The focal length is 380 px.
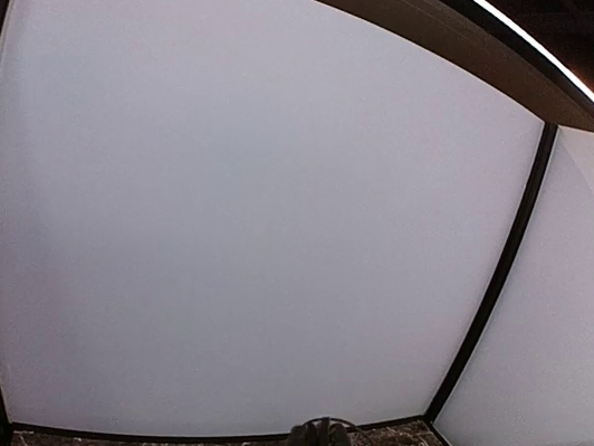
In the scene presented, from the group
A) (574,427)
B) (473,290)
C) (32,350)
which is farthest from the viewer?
(473,290)

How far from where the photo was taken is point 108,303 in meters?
0.630

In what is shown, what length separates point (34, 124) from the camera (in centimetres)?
49.5

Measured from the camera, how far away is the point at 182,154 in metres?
0.598

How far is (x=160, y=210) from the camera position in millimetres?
615

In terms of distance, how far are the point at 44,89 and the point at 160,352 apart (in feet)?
1.716

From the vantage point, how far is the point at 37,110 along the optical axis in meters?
0.490

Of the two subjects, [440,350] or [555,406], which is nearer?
[555,406]

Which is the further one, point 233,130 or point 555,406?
point 555,406

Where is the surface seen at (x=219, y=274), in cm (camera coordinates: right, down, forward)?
(-14.2, 9.3, 68.8)

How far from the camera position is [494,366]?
0.920 m

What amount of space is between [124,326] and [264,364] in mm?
309

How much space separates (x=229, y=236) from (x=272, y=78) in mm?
281

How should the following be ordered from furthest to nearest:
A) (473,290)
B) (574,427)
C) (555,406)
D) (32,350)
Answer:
(473,290), (555,406), (574,427), (32,350)

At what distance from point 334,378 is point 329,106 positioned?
2.041 feet

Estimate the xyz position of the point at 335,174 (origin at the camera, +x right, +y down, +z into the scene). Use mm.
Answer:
(71, -89, 703)

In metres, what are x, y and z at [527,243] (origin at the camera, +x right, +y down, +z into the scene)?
(0.617, 0.050, 0.899)

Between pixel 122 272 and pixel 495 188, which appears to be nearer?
pixel 122 272

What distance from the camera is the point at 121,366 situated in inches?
26.60

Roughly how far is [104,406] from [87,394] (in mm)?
48

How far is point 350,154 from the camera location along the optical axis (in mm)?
699

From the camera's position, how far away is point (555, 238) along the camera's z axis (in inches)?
32.25

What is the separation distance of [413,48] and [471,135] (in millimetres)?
247
